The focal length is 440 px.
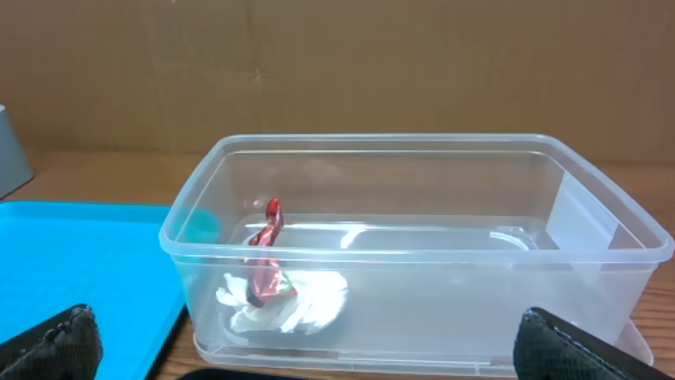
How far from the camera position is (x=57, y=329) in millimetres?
78

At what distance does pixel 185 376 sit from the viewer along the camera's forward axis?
0.25m

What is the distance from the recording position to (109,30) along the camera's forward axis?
1.869 ft

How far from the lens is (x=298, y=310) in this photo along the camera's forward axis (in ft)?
0.95

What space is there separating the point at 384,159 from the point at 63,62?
50.1 centimetres

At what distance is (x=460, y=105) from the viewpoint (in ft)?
1.95

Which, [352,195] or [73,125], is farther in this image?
[73,125]

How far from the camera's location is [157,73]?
23.47 inches

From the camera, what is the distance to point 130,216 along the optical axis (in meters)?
0.47

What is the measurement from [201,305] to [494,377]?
0.669 ft

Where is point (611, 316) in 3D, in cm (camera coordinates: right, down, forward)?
(17.2, 7.9, 28.9)

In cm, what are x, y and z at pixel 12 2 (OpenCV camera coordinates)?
(-45.3, -26.2, 55.9)

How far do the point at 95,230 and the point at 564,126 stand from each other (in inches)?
23.57

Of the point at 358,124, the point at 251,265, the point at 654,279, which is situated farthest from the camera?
the point at 358,124

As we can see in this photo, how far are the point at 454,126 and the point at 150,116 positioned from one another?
44.1cm

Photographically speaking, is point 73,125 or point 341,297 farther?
point 73,125

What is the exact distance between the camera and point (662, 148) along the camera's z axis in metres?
0.60

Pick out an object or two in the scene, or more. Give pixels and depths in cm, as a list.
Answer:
- tub [416,253]: 25.9 cm
